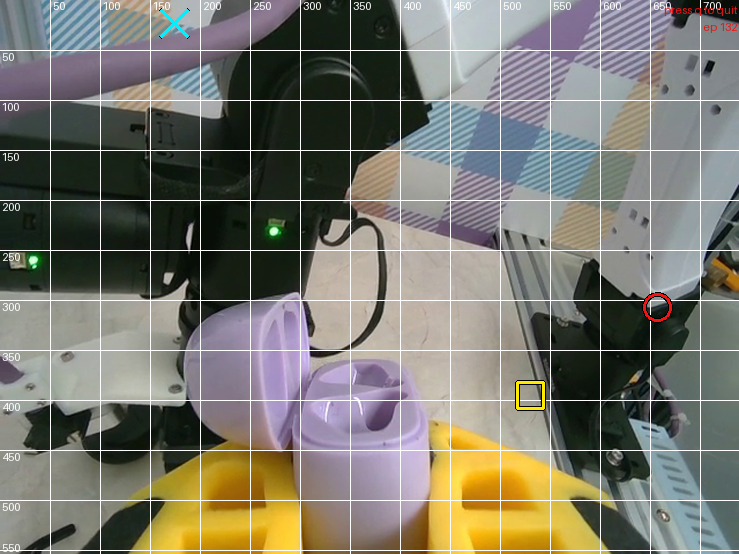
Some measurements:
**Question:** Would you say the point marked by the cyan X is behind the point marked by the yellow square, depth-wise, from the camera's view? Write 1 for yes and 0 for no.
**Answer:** 1

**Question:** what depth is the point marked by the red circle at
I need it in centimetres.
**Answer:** 34.5 cm

